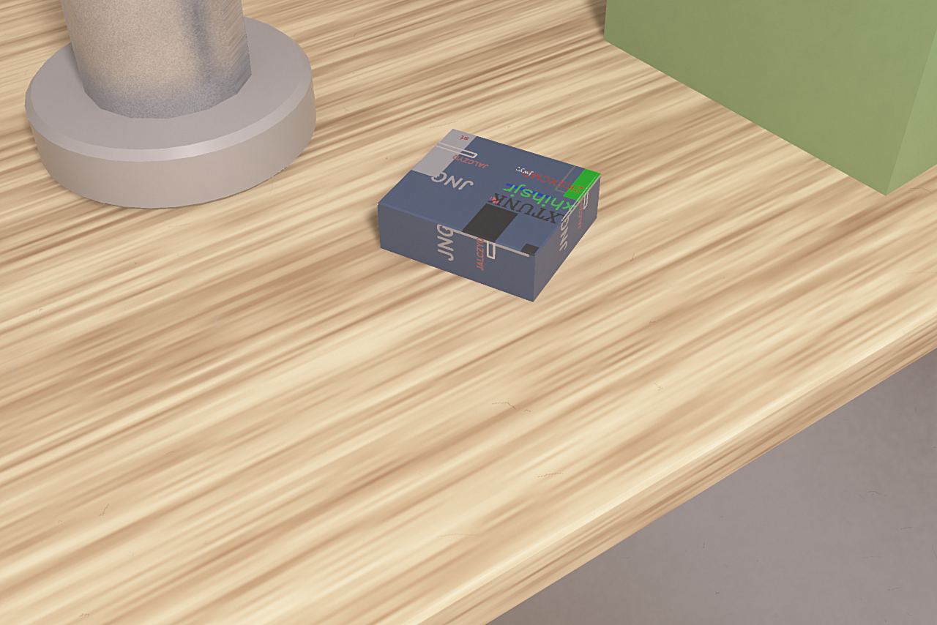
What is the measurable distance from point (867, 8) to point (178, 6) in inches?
12.38

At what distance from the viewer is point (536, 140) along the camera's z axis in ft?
1.928

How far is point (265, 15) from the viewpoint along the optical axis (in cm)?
69.0

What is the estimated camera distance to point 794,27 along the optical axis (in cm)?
55.0

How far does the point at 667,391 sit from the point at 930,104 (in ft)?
0.666

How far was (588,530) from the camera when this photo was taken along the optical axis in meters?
0.412

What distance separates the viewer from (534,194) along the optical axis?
0.506 meters

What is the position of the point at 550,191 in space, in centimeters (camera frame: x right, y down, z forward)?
(3.7, -5.5, 50.8)

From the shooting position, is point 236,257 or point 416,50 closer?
point 236,257

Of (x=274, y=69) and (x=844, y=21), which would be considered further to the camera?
(x=274, y=69)

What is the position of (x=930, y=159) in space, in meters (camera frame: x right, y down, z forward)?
(0.232, -0.077, 0.561)

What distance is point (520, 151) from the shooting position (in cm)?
53.1

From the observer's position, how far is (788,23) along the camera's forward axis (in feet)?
1.811

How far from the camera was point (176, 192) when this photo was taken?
1.753 feet

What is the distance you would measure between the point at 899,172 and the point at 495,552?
0.963 feet

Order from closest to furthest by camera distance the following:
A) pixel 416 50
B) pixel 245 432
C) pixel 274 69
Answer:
pixel 245 432 → pixel 274 69 → pixel 416 50

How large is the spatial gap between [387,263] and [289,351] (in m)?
0.069

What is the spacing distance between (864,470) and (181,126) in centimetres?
115.3

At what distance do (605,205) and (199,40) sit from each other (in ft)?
0.683

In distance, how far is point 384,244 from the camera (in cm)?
51.7

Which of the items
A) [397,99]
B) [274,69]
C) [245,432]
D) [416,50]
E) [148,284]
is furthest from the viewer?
[416,50]

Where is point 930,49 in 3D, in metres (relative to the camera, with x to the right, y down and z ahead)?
(0.205, -0.117, 0.496)
